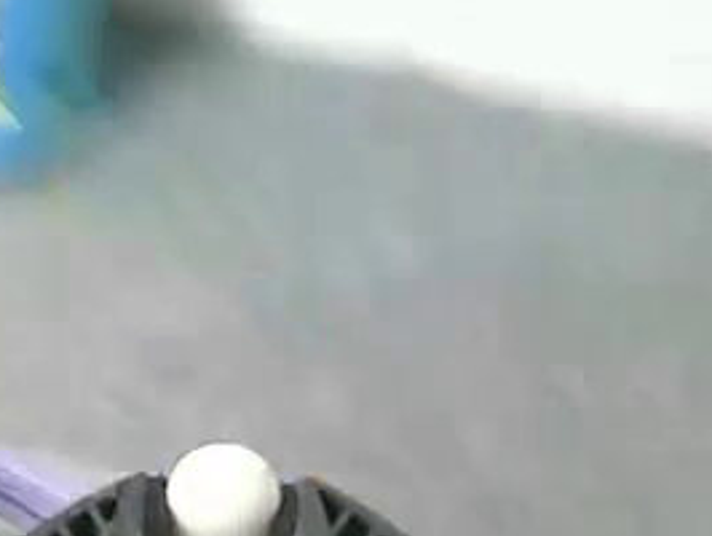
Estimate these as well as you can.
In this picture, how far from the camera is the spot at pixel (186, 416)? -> 44.9 centimeters.
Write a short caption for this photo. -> Blurry gripper view over a grey surface
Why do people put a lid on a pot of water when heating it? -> To make it boil faster.
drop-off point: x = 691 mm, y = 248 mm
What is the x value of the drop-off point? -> The x value of the drop-off point is 691 mm.
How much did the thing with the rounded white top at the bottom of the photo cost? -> Can't tell from a photo.
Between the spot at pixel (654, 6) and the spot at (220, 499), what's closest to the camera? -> The spot at (220, 499).
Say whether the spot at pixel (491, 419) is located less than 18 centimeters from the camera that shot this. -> Nope.
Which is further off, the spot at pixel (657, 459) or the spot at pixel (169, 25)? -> The spot at pixel (169, 25).
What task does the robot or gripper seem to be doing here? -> Unclear, perhaps moving or holding something.
